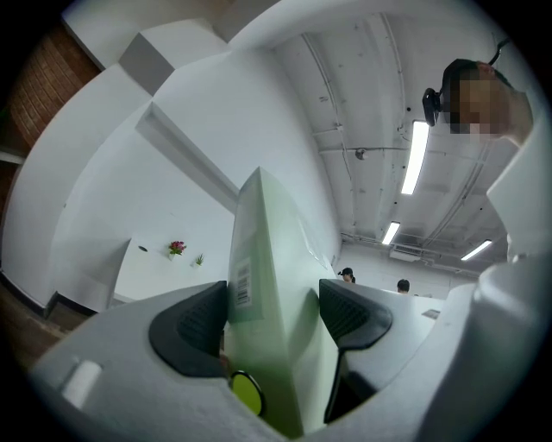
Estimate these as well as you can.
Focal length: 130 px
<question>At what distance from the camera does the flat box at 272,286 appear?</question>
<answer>0.2 ft.</answer>
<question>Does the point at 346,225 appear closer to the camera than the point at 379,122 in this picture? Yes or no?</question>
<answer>No.</answer>
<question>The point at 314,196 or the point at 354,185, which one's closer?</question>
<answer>The point at 314,196.</answer>
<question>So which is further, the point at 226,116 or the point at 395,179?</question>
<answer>The point at 395,179.</answer>
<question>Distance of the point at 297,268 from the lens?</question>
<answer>0.3 ft.</answer>
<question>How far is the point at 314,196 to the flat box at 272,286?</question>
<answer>7.3 ft.</answer>
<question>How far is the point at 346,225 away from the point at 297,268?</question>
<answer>14.2 ft.</answer>
